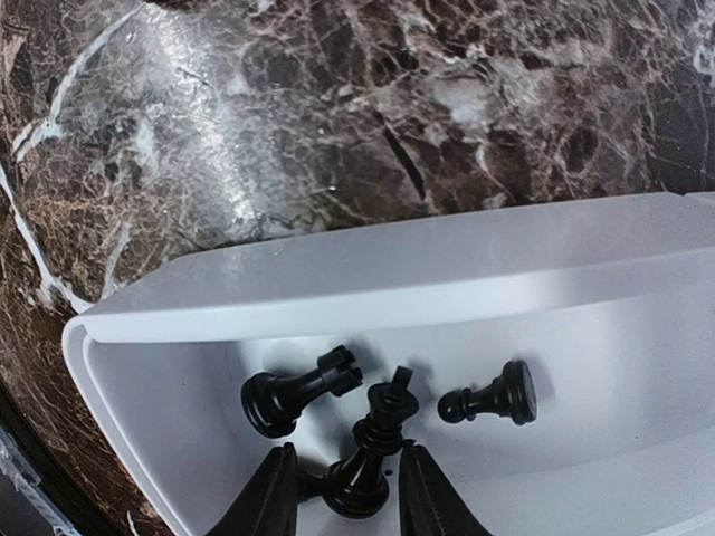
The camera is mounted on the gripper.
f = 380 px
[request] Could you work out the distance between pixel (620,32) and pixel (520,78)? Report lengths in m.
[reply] 0.030 m.
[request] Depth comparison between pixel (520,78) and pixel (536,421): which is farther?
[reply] Pixel (536,421).
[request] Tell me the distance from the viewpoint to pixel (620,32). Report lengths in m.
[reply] 0.060 m.
